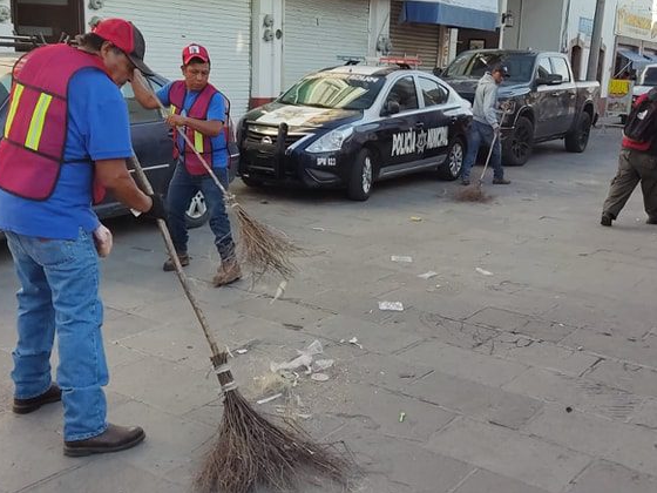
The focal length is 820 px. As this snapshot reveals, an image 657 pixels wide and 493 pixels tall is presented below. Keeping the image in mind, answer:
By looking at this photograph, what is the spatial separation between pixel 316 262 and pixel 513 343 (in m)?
2.35

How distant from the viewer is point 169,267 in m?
6.76

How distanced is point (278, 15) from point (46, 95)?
515 inches

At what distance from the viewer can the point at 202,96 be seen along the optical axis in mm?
6318

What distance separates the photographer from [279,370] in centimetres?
470

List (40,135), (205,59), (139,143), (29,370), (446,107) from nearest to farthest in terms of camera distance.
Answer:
(40,135) < (29,370) < (205,59) < (139,143) < (446,107)

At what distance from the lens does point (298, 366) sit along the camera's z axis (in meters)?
4.75

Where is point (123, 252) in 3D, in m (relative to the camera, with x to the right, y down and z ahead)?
(-1.82, 0.06, 7.34)

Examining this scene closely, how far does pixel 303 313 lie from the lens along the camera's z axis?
226 inches

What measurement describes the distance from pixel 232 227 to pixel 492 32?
1969 cm

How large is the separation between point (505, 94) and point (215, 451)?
11.1 metres

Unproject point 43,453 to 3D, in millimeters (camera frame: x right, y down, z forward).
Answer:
(-1262, 920, 3641)

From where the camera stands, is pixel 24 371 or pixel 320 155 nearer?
pixel 24 371

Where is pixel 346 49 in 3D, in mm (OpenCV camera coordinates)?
(398, -4268, 17931)

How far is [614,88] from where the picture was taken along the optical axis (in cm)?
2606

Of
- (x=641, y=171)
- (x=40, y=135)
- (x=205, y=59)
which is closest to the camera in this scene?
(x=40, y=135)

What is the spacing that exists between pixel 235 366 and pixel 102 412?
120cm

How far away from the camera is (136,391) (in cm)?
436

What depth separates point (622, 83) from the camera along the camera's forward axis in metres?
25.6

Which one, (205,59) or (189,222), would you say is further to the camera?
(189,222)

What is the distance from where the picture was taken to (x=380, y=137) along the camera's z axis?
10224mm

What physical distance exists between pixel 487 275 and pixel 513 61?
8500 mm

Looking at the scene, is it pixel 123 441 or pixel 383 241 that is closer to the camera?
pixel 123 441
